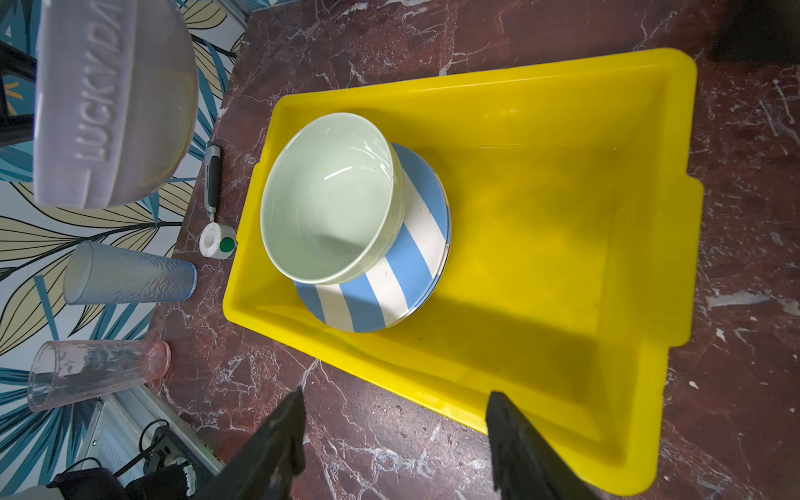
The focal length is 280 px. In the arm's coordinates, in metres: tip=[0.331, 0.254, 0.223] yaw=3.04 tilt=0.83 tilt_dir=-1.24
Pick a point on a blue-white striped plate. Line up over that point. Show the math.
Blue-white striped plate: at (362, 306)
Going straight down, the gripper lands at: (478, 353)
Error right in the image ≈ -0.110 m
Error up in the image ≈ 0.044 m
Image right, in the arm's axes = (cos(yaw), sin(yaw)) = (cos(3.04), sin(3.04)) = (-0.995, 0.101)
Image up, in the arm's axes = (-sin(yaw), cos(yaw)) = (-0.101, -0.995)
Move = error right * image right + error up * image up = -0.110 * (-0.995, 0.101) + 0.044 * (-0.101, -0.995) = (0.105, -0.055) m
New position = tip + move = (0.331, 0.254) + (0.105, -0.055) = (0.436, 0.199) m
Length of the move = sqrt(0.105^2 + (-0.055)^2) = 0.119 m
Already lined up (within 0.02 m)? 0.119 >= 0.02, so no
